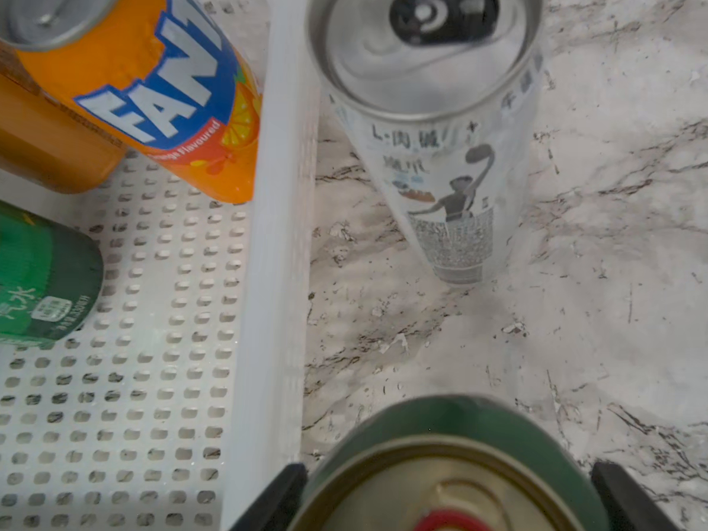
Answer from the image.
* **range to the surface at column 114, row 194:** 294 millimetres.
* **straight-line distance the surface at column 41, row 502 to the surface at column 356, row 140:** 264 millimetres.
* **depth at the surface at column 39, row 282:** 237 millimetres.
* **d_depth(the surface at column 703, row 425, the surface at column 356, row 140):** 57 millimetres.
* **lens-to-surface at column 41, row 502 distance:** 252 millimetres.
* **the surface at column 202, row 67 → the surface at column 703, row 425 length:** 269 millimetres.
